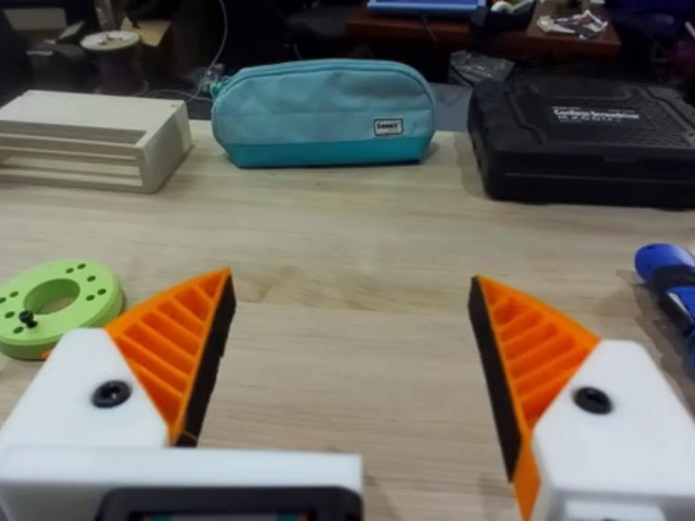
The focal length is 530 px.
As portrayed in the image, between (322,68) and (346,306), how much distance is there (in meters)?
0.266

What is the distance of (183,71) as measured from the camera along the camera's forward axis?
3.121 meters

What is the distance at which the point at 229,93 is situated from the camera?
21.11 inches

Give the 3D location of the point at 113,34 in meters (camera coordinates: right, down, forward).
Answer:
(-1.301, -1.263, 2.903)

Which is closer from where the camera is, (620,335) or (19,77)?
(620,335)

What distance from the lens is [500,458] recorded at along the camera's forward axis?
0.312m

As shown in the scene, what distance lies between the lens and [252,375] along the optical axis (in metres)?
0.353

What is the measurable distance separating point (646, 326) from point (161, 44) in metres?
3.095

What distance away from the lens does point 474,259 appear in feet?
1.480

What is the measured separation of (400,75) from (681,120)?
0.927 ft

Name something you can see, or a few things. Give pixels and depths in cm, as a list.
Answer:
- black case [600,130]: 50.7 cm
- teal pouch [325,109]: 54.5 cm
- lime-green disc [49,304]: 39.6 cm

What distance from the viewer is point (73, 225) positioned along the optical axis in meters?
0.479

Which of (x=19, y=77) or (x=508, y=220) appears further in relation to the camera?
(x=19, y=77)

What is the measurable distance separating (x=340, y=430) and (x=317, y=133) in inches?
12.94

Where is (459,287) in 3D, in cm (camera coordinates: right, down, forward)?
(8.9, 2.1, 42.5)

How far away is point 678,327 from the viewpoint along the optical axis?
1.204 feet

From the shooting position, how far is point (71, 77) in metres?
2.819

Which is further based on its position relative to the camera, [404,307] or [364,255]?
[364,255]
